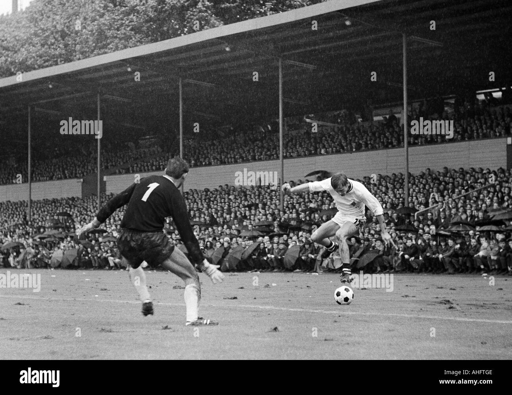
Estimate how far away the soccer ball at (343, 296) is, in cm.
1146.1
